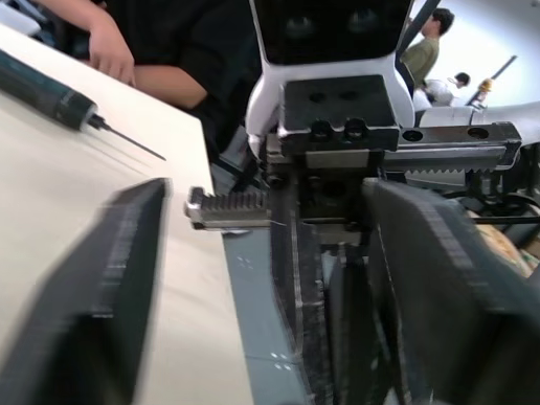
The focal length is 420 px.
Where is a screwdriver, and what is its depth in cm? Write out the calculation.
Position in the image: (17, 82)
Endpoints: (43, 115), (60, 82)
Size in the image = sqrt((60 - 43)**2 + (115 - 82)**2) = 37 px
Physical size ~ 4.2 cm
Distance from the camera = focal length * physical size / size in the image = 420 * 4.2 / 37 = 47.7 cm
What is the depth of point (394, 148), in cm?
11.7
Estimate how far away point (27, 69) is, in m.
0.46
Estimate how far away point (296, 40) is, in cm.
12.0
